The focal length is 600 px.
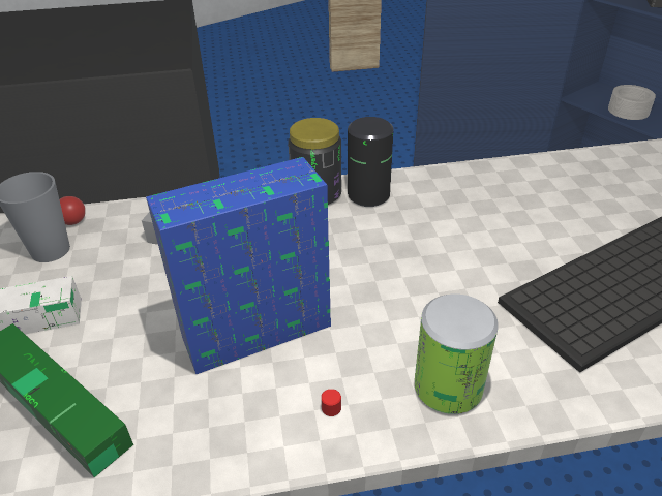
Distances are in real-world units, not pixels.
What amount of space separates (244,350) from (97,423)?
172 mm

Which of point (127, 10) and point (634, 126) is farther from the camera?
point (127, 10)

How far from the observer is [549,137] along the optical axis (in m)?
1.658

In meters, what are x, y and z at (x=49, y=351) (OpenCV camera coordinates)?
(-0.331, 0.122, 0.705)

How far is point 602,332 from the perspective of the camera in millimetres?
690

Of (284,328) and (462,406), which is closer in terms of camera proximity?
(462,406)

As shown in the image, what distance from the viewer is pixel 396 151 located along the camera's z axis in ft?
7.921

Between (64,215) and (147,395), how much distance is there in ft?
1.153

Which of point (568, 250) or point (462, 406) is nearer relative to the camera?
point (462, 406)

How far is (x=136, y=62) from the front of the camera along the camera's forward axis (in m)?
1.518

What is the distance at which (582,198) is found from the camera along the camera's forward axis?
92.5 centimetres

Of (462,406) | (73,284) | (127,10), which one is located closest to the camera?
(462,406)

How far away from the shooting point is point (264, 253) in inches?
24.17

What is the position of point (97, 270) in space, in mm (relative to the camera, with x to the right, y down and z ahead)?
(-317, 30, 816)

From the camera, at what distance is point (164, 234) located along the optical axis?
0.548 m

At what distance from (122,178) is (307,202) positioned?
3.853 feet

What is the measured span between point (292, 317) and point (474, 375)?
0.215m

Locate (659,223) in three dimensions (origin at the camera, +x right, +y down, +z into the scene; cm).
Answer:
(46.2, -3.4, 84.5)

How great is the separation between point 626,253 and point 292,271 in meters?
0.459

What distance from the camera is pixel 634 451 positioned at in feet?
4.479

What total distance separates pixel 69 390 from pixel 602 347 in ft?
1.894

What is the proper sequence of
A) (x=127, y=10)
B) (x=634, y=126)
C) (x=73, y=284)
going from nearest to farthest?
1. (x=73, y=284)
2. (x=634, y=126)
3. (x=127, y=10)

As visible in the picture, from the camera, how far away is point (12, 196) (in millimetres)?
807
